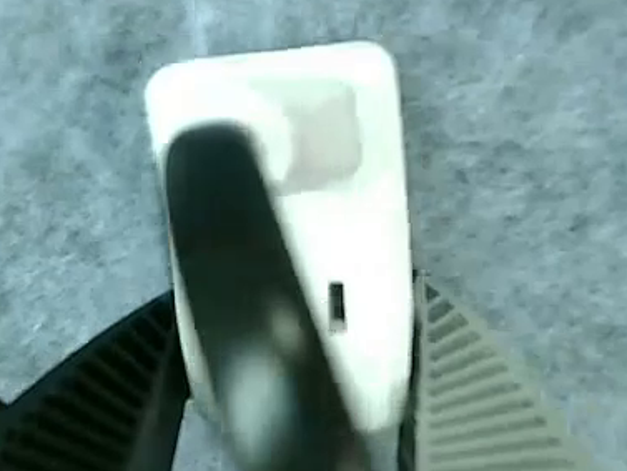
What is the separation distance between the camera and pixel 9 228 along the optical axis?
113mm

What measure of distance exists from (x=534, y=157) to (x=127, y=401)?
2.70 inches

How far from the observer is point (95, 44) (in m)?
0.098

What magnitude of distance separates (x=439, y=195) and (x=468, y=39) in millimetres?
24

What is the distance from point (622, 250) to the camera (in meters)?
0.125

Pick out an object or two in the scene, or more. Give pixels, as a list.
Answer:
- black cord (250, 348)
- white socket block (290, 198)

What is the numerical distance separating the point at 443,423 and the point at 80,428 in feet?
0.148

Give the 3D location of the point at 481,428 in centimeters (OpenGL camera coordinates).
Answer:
(2.0, -2.3, -9.5)

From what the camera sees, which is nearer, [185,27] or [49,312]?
[185,27]

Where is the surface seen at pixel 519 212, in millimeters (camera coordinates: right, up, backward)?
(32, 4, -119)

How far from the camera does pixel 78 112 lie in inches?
4.08

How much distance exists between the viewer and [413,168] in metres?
0.114

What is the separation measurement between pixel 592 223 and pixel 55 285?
86mm

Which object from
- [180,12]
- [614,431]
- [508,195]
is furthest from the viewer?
[614,431]

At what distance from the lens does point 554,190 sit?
0.387 feet

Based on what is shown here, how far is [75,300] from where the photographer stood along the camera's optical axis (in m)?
0.121

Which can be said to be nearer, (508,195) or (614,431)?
(508,195)

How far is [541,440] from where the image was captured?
0.310ft
